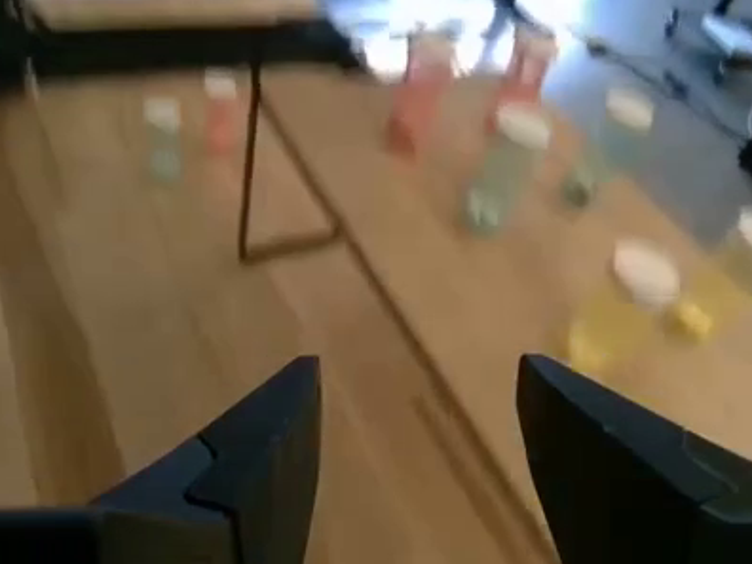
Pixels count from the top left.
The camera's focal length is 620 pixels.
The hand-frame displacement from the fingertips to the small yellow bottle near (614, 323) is 8.8 centimeters right, 5.1 centimeters down and 13.2 centimeters forward.
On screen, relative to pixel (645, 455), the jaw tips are higher.
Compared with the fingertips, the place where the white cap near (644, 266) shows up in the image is higher.
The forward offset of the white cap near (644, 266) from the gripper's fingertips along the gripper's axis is 12.2 centimeters.
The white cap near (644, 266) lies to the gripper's right.
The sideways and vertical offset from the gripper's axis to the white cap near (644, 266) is 9.2 centimeters right and 2.3 centimeters down.
